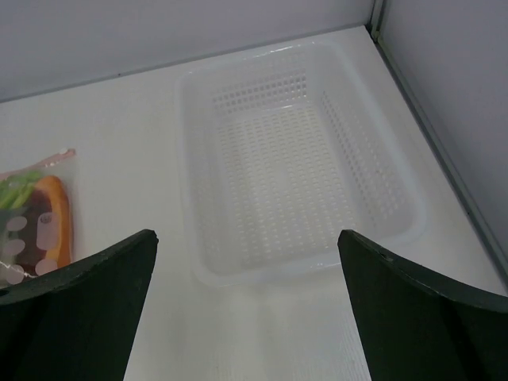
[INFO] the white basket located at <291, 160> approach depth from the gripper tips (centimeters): 28.7
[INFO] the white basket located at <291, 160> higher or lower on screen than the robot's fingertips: higher
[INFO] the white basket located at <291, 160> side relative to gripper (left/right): right
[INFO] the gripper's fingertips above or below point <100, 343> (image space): above
